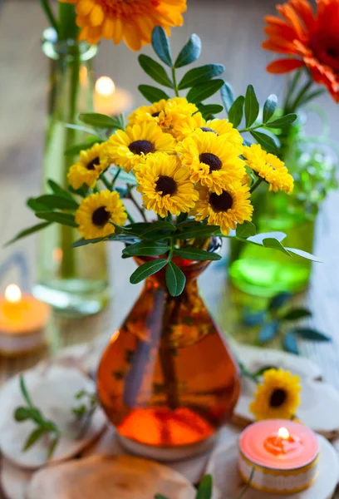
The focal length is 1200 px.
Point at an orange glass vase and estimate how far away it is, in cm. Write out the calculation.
Location: (169, 371)
Endpoints: (164, 457), (174, 259)
Size in the image = √((174 - 164)² + (457 - 259)²) = 198 px
Physical size ≈ 10.6 cm
Distance = focal length · physical size / size in the image = 1200 · 10.6 / 198 = 64.2 cm
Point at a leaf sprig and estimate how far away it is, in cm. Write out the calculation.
Location: (38, 422)
Endpoints: (20, 376), (52, 454)
Size in the image = √((52 - 20)² + (454 - 376)²) = 84 px
Physical size ≈ 4.8 cm
Distance = focal length · physical size / size in the image = 1200 · 4.8 / 84 = 68.6 cm
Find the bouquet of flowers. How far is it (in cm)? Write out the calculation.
Location: (172, 170)
Endpoints: (17, 237), (274, 102)
Size in the image = √((274 - 17)² + (237 - 102)²) = 290 px
Physical size ≈ 13.8 cm
Distance = focal length · physical size / size in the image = 1200 · 13.8 / 290 = 57.1 cm
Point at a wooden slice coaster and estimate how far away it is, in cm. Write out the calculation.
Location: (276, 360)
Endpoints: (233, 351), (321, 371)
Size in the image = √((321 - 233)² + (371 - 351)²) = 90 px
Physical size ≈ 5.5 cm
Distance = focal length · physical size / size in the image = 1200 · 5.5 / 90 = 73.3 cm
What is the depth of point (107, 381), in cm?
65.3
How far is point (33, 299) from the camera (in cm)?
82.7
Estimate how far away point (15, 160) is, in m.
1.015
